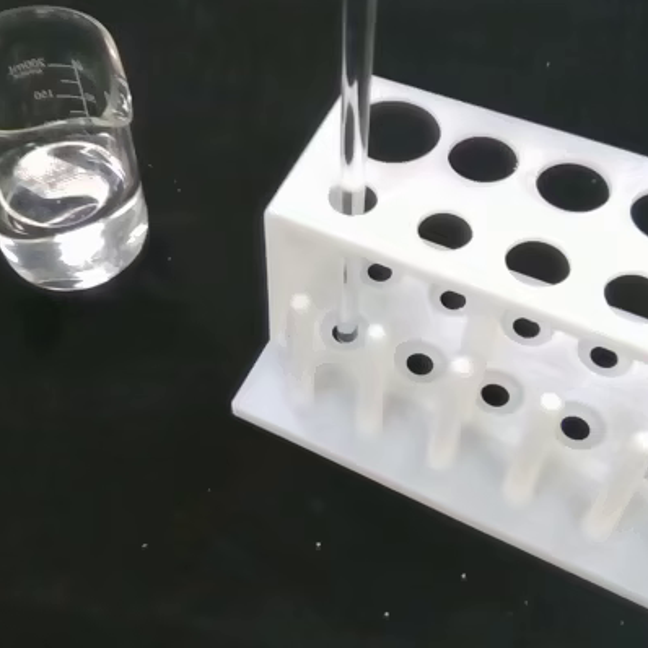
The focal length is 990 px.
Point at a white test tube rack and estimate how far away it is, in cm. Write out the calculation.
Pixel: (512, 386)
Edge pixels: (450, 515), (566, 134)
Size in the image = sqrt((566 - 450)**2 + (515 - 134)**2) = 398 px
True size ~ 13.3 cm
Depth = focal length * true size / size in the image = 990 * 13.3 / 398 = 33.1 cm
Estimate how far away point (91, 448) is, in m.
0.371
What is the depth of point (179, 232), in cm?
42.7
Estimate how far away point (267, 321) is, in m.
0.396
